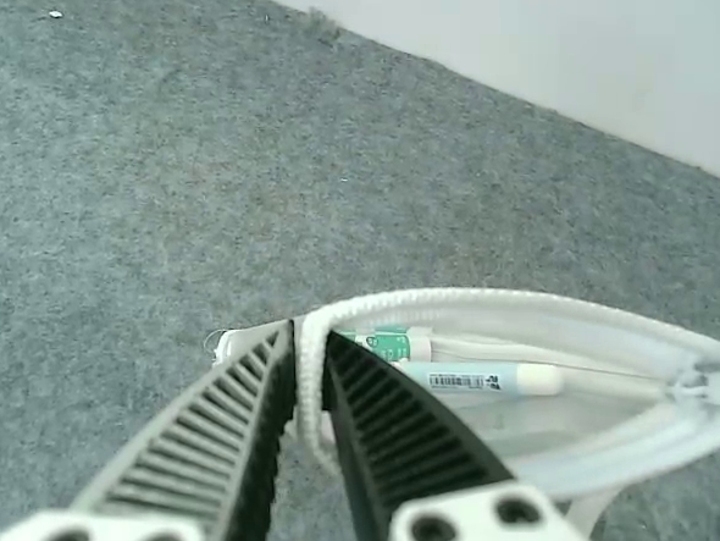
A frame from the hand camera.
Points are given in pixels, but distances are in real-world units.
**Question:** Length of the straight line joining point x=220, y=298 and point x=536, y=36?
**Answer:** 302 millimetres

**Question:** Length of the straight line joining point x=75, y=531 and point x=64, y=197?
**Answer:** 309 millimetres

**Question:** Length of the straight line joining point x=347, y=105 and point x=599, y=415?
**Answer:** 302 millimetres

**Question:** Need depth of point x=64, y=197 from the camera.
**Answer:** 335 millimetres

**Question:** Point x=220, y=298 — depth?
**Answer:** 316 millimetres

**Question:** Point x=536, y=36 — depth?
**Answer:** 413 millimetres

